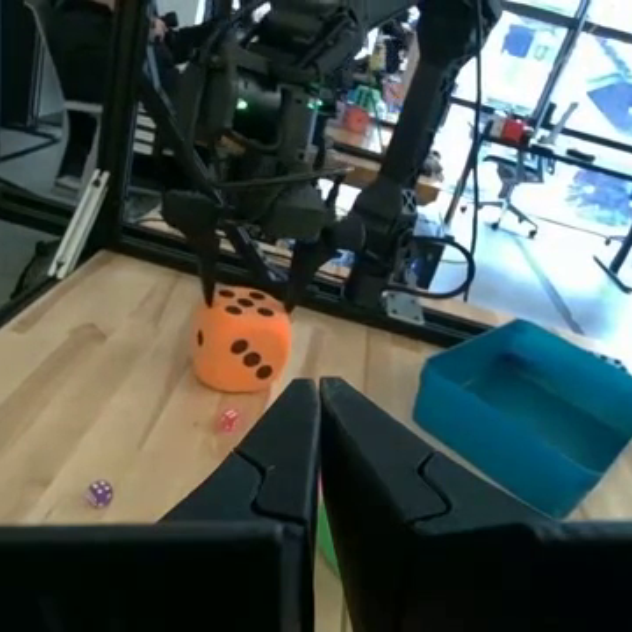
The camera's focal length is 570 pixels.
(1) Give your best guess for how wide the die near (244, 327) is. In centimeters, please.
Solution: 9.4
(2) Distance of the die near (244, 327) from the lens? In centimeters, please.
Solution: 52.3
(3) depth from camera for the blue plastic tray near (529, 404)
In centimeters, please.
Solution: 68.7
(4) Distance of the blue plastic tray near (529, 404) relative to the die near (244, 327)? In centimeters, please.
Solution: 38.5
